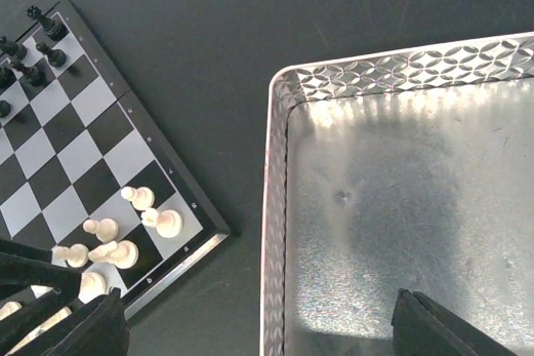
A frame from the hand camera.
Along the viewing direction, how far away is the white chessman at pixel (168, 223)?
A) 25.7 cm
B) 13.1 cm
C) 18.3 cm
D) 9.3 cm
A)
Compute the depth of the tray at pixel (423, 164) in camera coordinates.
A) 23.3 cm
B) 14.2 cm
A)
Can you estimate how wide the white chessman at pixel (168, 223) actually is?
1.6 cm
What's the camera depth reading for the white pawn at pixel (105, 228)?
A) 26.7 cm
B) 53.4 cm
A)
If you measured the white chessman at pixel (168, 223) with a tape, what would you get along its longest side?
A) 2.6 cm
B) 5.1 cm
A)
